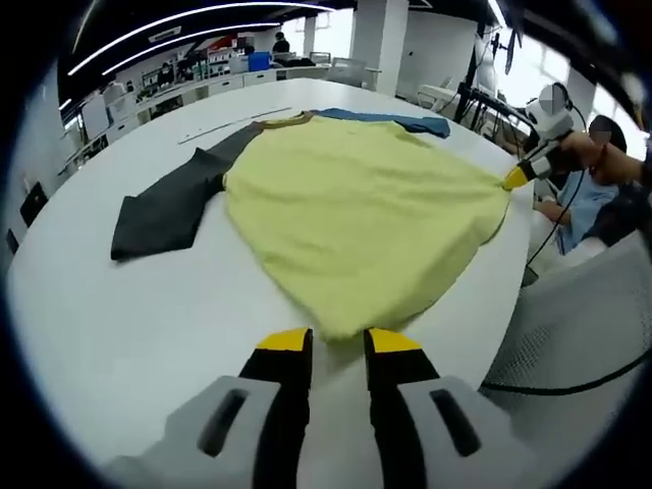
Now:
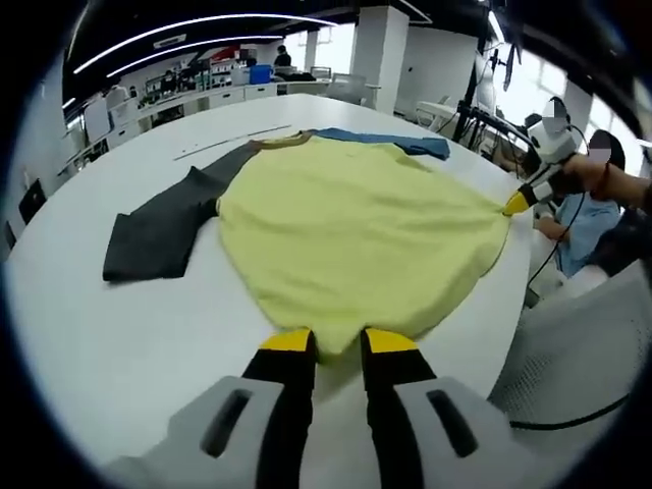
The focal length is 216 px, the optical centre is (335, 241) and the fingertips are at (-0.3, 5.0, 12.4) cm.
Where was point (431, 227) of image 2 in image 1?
[432, 197]
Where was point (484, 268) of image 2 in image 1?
[484, 237]
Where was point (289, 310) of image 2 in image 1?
[293, 271]
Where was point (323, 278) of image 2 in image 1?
[326, 241]
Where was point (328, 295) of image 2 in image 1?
[331, 257]
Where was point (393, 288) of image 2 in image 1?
[395, 254]
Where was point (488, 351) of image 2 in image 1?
[488, 327]
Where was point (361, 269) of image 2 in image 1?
[363, 233]
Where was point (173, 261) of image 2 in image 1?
[181, 233]
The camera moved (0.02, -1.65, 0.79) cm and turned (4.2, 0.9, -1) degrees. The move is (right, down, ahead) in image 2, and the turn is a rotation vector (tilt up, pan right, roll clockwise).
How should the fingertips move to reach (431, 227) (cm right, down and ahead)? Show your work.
Match in image 1: (432, 197)
Lens distortion: too large to triangulate
Depth ~ 22.4 cm
Right of the camera ~ 10.6 cm
Down from the camera ~ -1.5 cm
Offset = (right, down, depth) - fingertips = (10.6, -1.5, 22.4) - (-0.3, 5.0, 12.4) = (10.9, -6.5, 10.0) cm
Between the fingers? no
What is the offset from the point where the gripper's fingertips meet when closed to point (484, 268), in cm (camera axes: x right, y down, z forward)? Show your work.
Match in image 1: (484, 237)
Lens distortion: too large to triangulate
Depth ~ 19.4 cm
Right of the camera ~ 16.2 cm
Down from the camera ~ 3.0 cm
Offset = (right, down, depth) - fingertips = (16.2, 3.0, 19.4) - (-0.3, 5.0, 12.4) = (16.5, -2.0, 7.0) cm
Between the fingers? no
